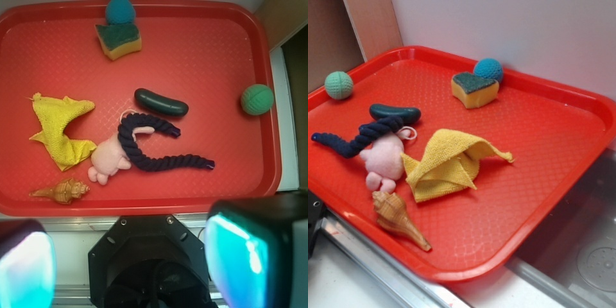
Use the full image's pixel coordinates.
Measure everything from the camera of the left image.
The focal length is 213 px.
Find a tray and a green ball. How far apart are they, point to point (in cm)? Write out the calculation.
Tray: at (129, 204), depth: about 27.9 cm
Green ball: at (256, 99), depth: about 26.7 cm
Offset across the image: about 21.6 cm
Depth offset = 27.9 - 26.7 = 1.2 cm
Straight-line distance = sqrt(offset across the image^2 + depth offset^2) = sqrt(21.6^2 + 1.2^2) = 21.6 cm
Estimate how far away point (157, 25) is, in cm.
30.7
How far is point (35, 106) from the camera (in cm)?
25.5
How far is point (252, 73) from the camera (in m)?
0.304
